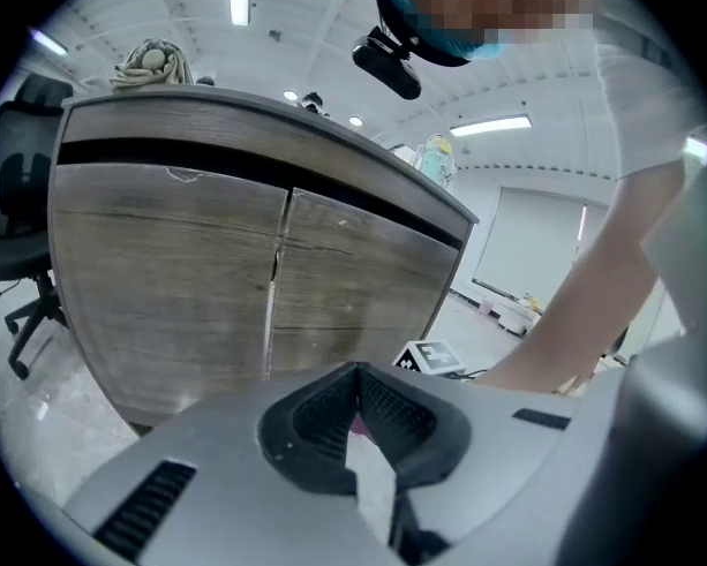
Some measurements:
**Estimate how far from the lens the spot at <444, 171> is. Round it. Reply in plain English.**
It's roughly 37 centimeters from the lens.

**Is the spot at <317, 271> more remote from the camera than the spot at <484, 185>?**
no

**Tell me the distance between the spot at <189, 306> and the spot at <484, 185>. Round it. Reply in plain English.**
About 461 centimeters apart.

